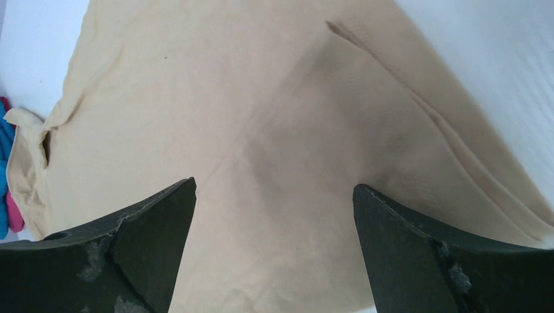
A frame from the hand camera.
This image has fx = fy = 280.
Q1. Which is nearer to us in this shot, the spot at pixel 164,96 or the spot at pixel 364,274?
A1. The spot at pixel 364,274.

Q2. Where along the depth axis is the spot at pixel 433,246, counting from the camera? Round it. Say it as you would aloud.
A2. Seven centimetres.

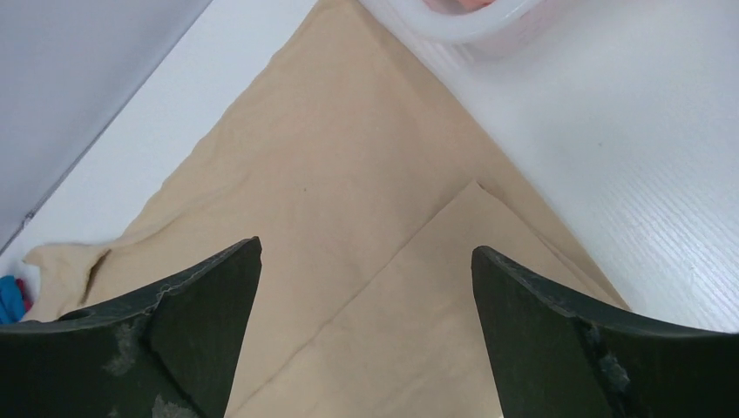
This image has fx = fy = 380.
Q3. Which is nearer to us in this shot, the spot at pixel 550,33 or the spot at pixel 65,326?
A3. The spot at pixel 65,326.

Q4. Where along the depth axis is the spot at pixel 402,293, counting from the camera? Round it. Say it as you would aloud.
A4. Twenty-nine centimetres.

